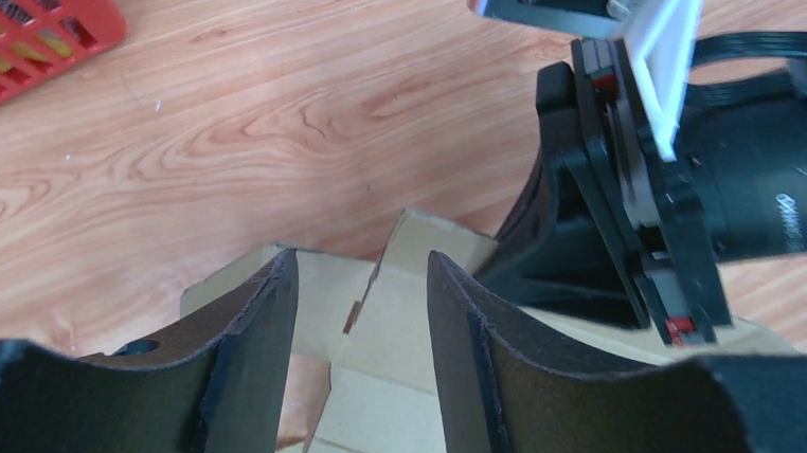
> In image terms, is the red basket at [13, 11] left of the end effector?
Yes
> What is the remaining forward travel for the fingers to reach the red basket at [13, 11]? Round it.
Around 13 centimeters
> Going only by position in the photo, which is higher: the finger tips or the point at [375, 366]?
The finger tips
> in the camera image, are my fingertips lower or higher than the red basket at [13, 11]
Lower
